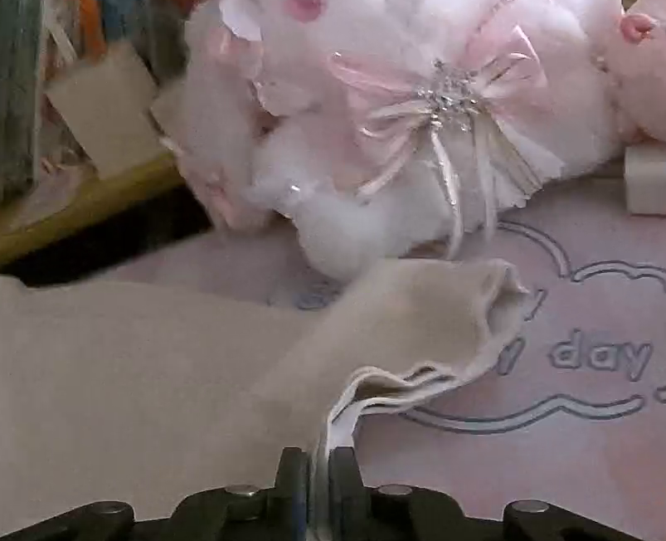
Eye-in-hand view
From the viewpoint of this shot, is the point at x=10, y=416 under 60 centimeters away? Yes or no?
Yes
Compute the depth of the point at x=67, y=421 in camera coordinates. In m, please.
Its depth is about 0.277 meters.
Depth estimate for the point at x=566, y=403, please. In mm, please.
That's 196 millimeters.
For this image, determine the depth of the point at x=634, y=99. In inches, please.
I'd estimate 8.7 inches.
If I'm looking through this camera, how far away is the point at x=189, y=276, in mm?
About 333 millimeters.
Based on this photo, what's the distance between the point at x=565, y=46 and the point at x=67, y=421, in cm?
Straight line: 28.1 centimeters.
